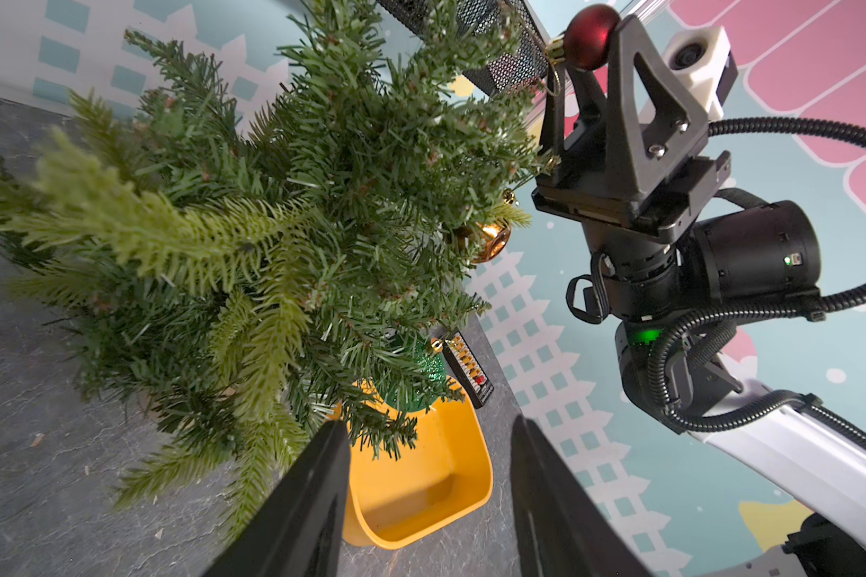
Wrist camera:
The span of the small red ball from edge to edge is 2.1 centimeters.
